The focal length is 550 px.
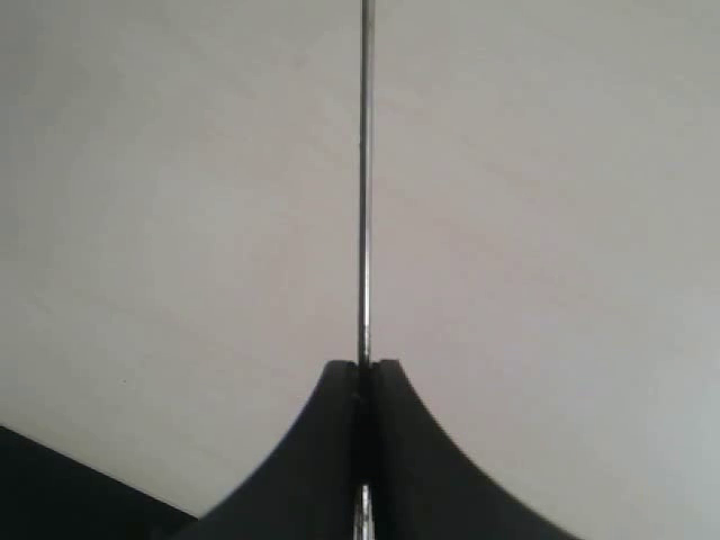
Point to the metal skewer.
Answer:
[366, 169]

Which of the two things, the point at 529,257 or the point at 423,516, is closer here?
the point at 423,516

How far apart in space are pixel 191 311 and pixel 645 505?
218 mm

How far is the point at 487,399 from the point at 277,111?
155mm

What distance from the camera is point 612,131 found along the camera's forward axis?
0.758 feet

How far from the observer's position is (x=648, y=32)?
0.226m

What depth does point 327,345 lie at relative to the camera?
246mm

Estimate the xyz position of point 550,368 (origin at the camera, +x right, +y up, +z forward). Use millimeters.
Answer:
(84, -52, 243)

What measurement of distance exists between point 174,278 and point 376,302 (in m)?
0.090

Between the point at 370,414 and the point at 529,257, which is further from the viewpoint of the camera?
the point at 529,257

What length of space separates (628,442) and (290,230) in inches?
6.86

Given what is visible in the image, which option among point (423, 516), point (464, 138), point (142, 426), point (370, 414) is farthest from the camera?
point (142, 426)

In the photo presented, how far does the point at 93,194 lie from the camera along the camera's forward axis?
9.62 inches

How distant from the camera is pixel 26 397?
256mm

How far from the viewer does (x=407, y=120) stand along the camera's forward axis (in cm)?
23.4

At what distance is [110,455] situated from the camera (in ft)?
0.843

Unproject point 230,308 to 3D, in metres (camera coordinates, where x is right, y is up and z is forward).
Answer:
(-0.057, -0.027, 0.247)

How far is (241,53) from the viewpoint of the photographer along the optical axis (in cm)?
23.5
